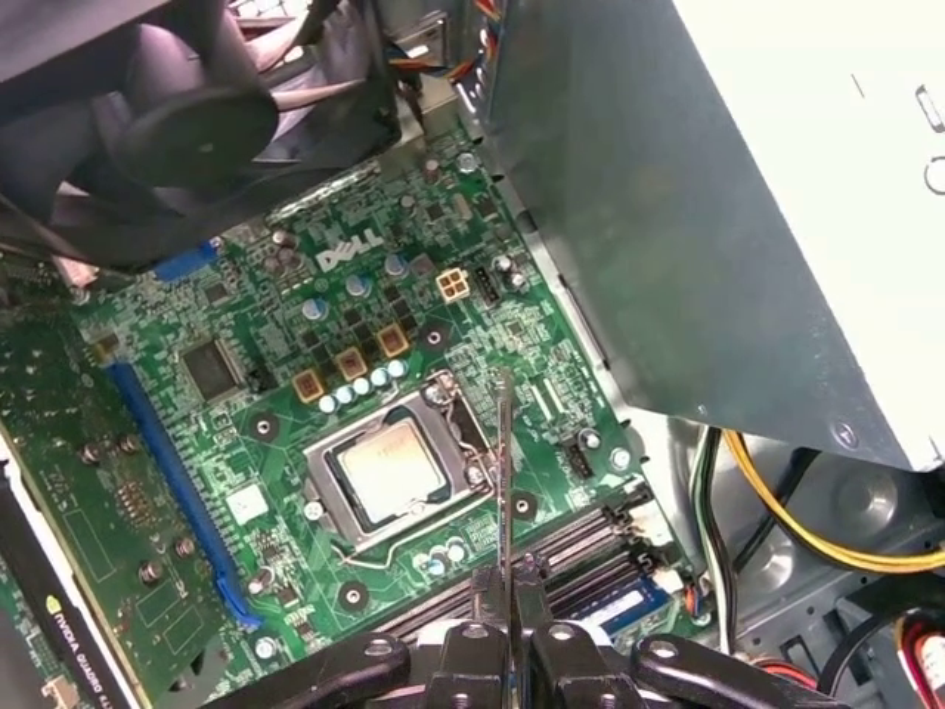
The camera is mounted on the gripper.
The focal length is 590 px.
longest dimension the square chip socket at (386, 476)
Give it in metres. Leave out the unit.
0.07

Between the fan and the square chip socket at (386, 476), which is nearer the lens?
fan

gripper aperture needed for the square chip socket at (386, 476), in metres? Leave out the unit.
0.05

